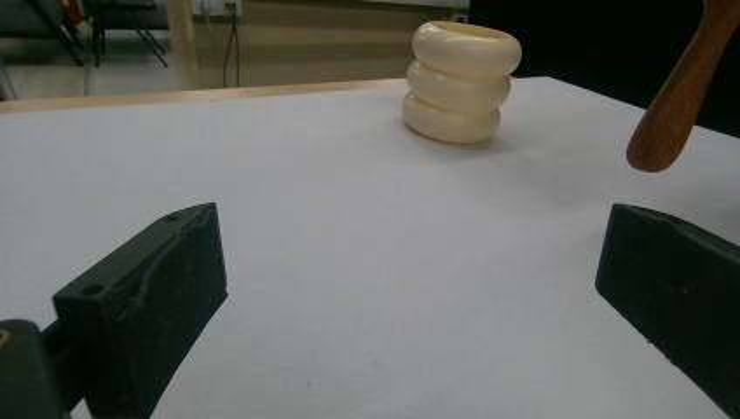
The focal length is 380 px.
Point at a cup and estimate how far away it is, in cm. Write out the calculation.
Location: (461, 82)
Edges: (406, 74), (508, 91)
Size in pixels = sqrt((508 - 406)**2 + (91 - 74)**2) = 103 px
True size ~ 9.8 cm
Depth = focal length * true size / size in pixels = 380 * 9.8 / 103 = 36.2 cm
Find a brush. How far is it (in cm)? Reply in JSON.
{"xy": [676, 96], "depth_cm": 23.4}
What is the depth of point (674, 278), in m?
0.074
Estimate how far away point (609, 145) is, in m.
0.428
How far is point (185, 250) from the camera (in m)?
0.075
